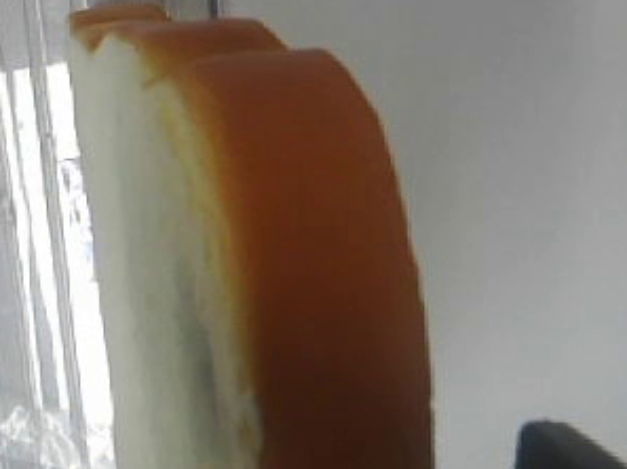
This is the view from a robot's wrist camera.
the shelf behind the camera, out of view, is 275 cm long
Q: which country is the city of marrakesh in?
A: marrakesh is in morocco.
Q: I want to know how far the spot at (378, 51) is from the camera. Give it in inches. Use a full sentence.
A: The image puts the spot at (378, 51) at a depth of 9.1 inches.
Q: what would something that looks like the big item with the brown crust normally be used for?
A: eating, like for toast
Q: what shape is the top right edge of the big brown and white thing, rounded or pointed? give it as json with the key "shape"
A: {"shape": "rounded"}
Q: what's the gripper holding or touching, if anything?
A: nothing that can be seen
Q: i need the depth for the spot at pixel (256, 402)
Give it in inches. Use a full sentence.
A: Seen from the camera, the spot at pixel (256, 402) lies at a depth of 4.4 inches.
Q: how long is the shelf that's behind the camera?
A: the shelf behind the camera is 275 cm long.
